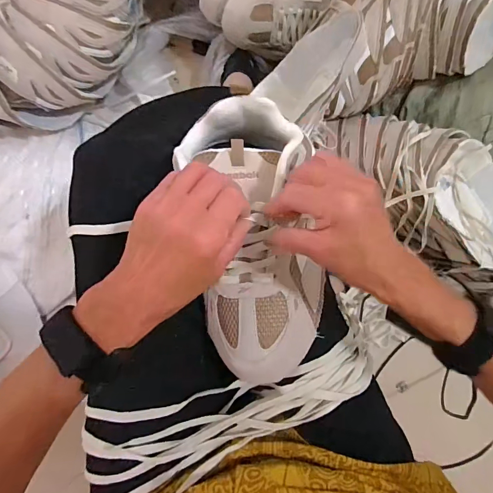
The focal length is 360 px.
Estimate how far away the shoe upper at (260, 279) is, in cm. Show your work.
Opposite edges: (230, 96), (289, 377)
True size ≈ 26.1 cm
Size in the image = √((289 - 230)² + (377 - 96)²) = 287 px
Depth = focal length × true size / size in the image = 360 × 26.1 / 287 = 32.7 cm
